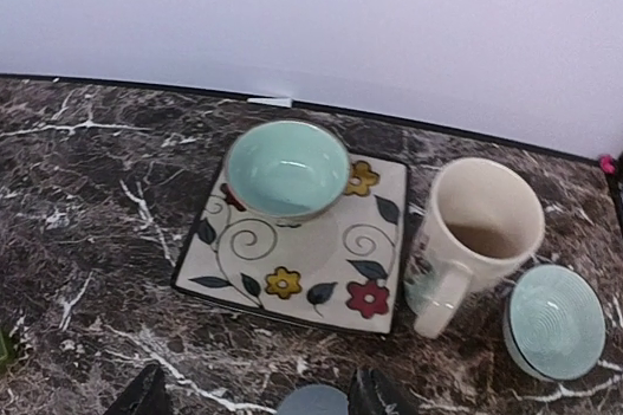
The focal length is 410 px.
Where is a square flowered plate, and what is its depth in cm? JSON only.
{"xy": [302, 250], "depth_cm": 39.2}
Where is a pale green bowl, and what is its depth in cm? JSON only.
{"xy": [286, 170], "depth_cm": 41.5}
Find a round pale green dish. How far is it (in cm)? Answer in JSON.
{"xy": [556, 321], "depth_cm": 30.7}
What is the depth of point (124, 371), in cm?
32.8
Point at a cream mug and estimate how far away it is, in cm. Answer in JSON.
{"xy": [479, 238], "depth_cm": 31.6}
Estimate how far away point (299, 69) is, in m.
0.529
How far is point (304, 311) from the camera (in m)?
0.344
